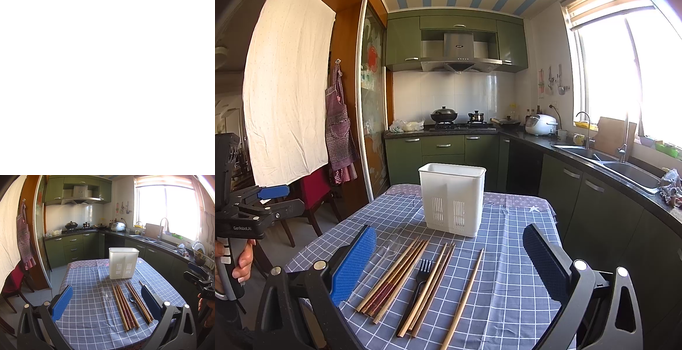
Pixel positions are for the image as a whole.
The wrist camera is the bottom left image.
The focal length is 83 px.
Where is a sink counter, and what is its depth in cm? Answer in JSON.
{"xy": [161, 242], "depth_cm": 108.5}
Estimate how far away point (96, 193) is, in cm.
161.9
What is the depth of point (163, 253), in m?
0.764
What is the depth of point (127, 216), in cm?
167.3
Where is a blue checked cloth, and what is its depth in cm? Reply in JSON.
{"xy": [87, 282], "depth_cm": 40.2}
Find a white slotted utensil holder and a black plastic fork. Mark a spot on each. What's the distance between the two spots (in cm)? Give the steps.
White slotted utensil holder: at (123, 263), depth ≈ 38.7 cm
Black plastic fork: at (135, 304), depth ≈ 28.8 cm
Offset across the image ≈ 16.9 cm
Depth offset = 38.7 - 28.8 = 9.9 cm
Total distance = √(offset across the image² + depth offset²) = √(16.9² + 9.9²) = 19.6 cm
